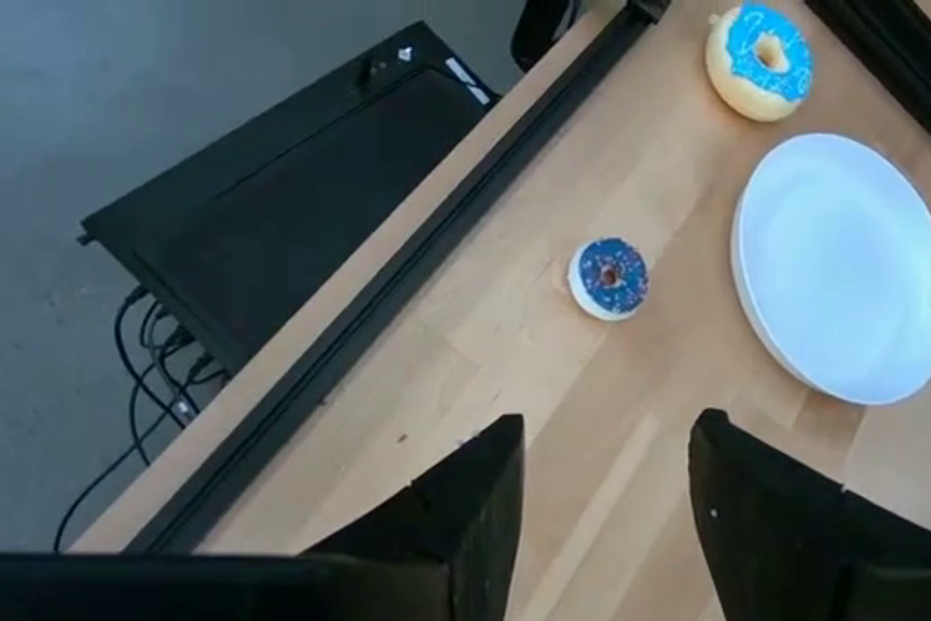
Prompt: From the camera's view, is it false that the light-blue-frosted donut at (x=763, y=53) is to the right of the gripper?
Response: no

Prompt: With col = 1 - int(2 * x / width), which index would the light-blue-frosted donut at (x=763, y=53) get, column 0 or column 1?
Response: column 0

